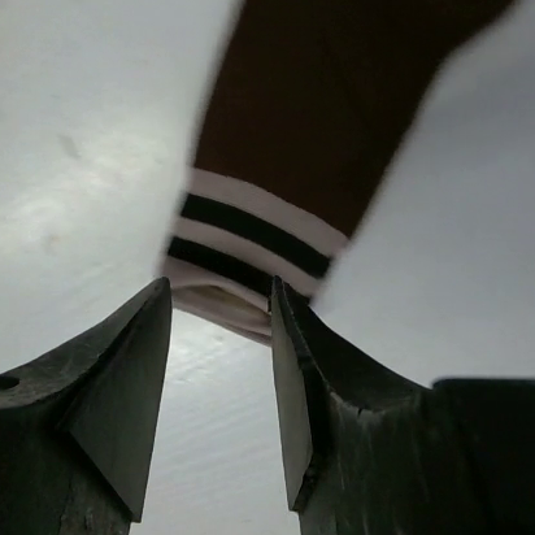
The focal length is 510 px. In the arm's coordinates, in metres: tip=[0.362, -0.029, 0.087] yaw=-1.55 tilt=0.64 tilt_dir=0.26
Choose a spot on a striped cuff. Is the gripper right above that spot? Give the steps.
Striped cuff: pixel (240, 236)
Going straight down, the gripper lands at: (256, 234)
Offset right in the image ≈ -0.007 m
Offset up in the image ≈ -0.002 m
Image right, in the arm's axes = (cos(yaw), sin(yaw)) = (cos(-1.55), sin(-1.55)) = (0.021, -1.000)
Image up, in the arm's axes = (-sin(yaw), cos(yaw)) = (1.000, 0.021)
Move = offset right × image right + offset up × image up = -0.007 × (0.021, -1.000) + (-0.002) × (1.000, 0.021) = (-0.002, 0.007) m
Goal = tip + move = (0.362, -0.029) + (-0.002, 0.007) = (0.360, -0.022) m
Length of the move = √((-0.002)² + 0.007²) = 0.007 m
Lined up (within 0.02 m)? 0.007 < 0.02, so yes
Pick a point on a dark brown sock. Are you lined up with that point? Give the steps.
Dark brown sock: pixel (355, 12)
Going straight down, the gripper lands at: (256, 234)
Offset right in the image ≈ 0.037 m
Offset up in the image ≈ 0.085 m
Image right, in the arm's axes = (cos(yaw), sin(yaw)) = (cos(-1.55), sin(-1.55)) = (0.021, -1.000)
Image up, in the arm's axes = (-sin(yaw), cos(yaw)) = (1.000, 0.021)
Move = offset right × image right + offset up × image up = 0.037 × (0.021, -1.000) + 0.085 × (1.000, 0.021) = (0.086, -0.035) m
Goal = tip + move = (0.362, -0.029) + (0.086, -0.035) = (0.448, -0.064) m
Length of the move = √(0.086² + (-0.035)²) = 0.093 m
Lined up (within 0.02 m)? 0.093 ≥ 0.02, so no
